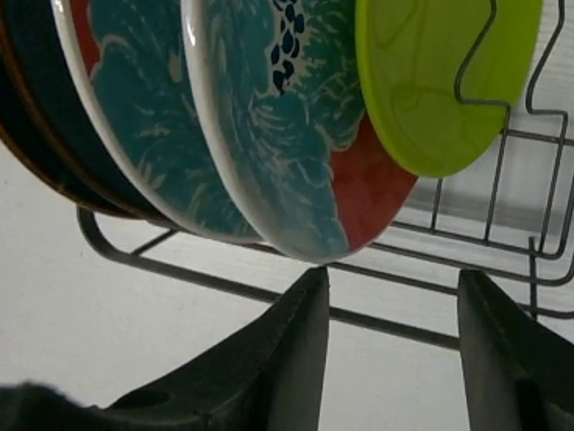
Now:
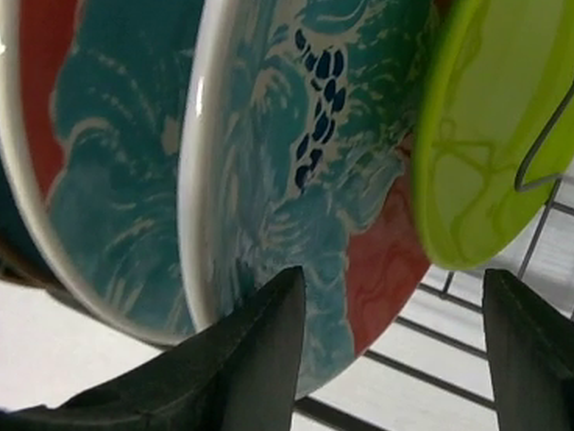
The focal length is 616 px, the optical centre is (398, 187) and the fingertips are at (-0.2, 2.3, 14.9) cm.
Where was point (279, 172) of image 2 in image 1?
[259, 68]
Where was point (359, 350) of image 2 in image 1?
[354, 248]
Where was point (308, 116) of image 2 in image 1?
[275, 29]
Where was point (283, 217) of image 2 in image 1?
[268, 108]
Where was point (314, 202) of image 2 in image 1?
[293, 107]
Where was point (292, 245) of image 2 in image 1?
[280, 136]
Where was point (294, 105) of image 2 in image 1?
[262, 15]
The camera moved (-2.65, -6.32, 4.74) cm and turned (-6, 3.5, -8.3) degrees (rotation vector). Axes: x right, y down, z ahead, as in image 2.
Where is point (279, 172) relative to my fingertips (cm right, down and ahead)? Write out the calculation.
Match in image 1: (259, 68)
Lens distortion: small
With the camera's turn undone = (259, 68) rotated by (6, -3.5, 8.3) degrees = (239, -25)
Parallax in y = -25 − 172 = -197 px
Pixels from centre = -25 − 187 = -212 px
Depth = (focal length × move down − pixels from centre × move ahead) ÷ parallax = (616 × (-6.32) − (-212) × 4.74) ÷ (-197) = (-3893.12 − (-1004.88)) ÷ (-197) = -2888.24 ÷ (-197) = 14.7 cm
Right of the camera = (x − centre x) × depth ÷ focal length = (279 − 398) × 14.7 ÷ 616 = -2.8 cm
Down from the camera = (y − centre y) × depth ÷ focal length = (172 − 187) × 14.7 ÷ 616 = -0.4 cm
Offset = (right, down, depth) − fingertips = (-2.8, -0.4, 14.7) − (-0.2, 2.3, 14.9) = (-2.6, -2.7, -0.2) cm
Between the fingers? no
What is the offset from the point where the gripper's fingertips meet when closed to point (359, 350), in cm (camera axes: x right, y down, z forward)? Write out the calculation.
Match in image 1: (354, 248)
Lens distortion: small
With the camera's turn undone = (354, 248) rotated by (6, -3.5, 8.3) degrees = (313, 174)
Parallax in y = 174 − 350 = -176 px
Pixels from centre = 174 − 187 = -13 px
Depth = (focal length × move down − pixels from centre × move ahead) ÷ parallax = (616 × (-6.32) − (-13) × 4.74) ÷ (-176) = (-3893.12 − (-61.62)) ÷ (-176) = -3831.5 ÷ (-176) = 21.8 cm
Right of the camera = (x − centre x) × depth ÷ focal length = (359 − 398) × 21.8 ÷ 616 = -1.4 cm
Down from the camera = (y − centre y) × depth ÷ focal length = (350 − 187) × 21.8 ÷ 616 = 5.8 cm
Offset = (right, down, depth) − fingertips = (-1.4, 5.8, 21.8) − (-0.2, 2.3, 14.9) = (-1.2, 3.5, 6.9) cm
Between the fingers? no
